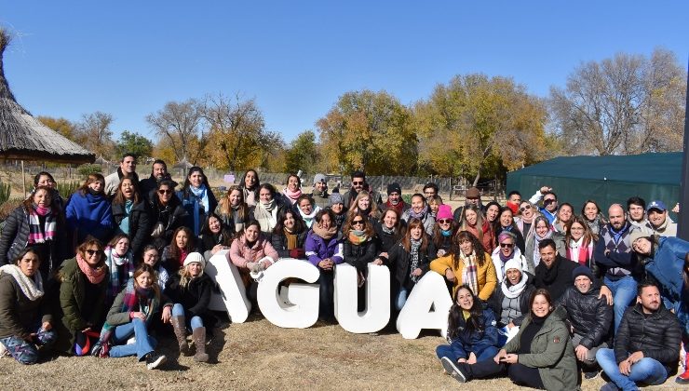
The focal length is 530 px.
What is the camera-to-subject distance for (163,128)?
67.3m

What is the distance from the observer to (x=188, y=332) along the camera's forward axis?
6.05 meters

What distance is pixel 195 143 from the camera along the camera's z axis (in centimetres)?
6112

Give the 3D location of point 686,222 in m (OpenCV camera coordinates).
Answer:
(3.86, 0.31, 5.95)

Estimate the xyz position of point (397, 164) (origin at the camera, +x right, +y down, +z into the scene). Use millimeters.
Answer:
(5181, -3072, 51969)

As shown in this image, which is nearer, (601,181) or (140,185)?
(140,185)

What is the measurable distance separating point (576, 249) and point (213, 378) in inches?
171

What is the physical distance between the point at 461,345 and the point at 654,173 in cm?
1631

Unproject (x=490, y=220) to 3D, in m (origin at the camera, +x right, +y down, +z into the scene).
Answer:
(1.99, 0.34, 7.22)

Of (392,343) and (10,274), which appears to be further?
(392,343)

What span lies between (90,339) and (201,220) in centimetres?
233

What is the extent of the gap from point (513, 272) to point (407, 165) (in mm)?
47316

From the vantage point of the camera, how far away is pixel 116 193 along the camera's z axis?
6.52 m

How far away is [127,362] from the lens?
540 centimetres

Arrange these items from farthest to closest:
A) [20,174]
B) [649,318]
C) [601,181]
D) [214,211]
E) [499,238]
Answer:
[20,174], [601,181], [214,211], [499,238], [649,318]

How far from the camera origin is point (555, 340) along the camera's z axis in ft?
16.3

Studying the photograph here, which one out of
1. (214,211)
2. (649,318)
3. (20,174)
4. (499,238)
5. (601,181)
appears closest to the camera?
(649,318)

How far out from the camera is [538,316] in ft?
16.8

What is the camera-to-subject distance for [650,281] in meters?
5.52

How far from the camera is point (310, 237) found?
269 inches

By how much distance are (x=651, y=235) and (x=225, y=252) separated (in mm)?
4929

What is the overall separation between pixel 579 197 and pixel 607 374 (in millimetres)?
18672

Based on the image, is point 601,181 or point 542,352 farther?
point 601,181
